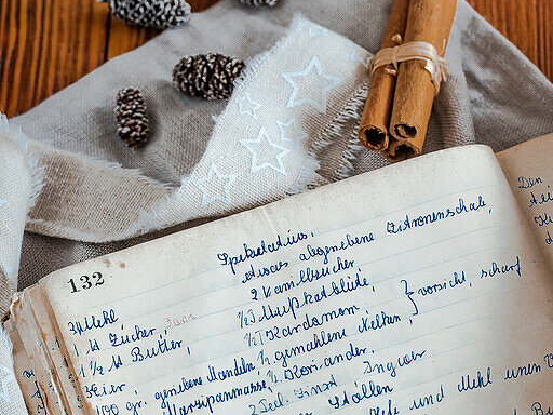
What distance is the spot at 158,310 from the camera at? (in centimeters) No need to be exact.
42cm
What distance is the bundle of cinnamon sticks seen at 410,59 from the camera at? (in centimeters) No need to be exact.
45cm
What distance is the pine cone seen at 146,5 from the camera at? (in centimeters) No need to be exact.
47cm
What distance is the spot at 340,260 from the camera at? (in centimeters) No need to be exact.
43cm
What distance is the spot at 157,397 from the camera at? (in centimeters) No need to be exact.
42cm
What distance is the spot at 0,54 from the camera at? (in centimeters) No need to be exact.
48cm
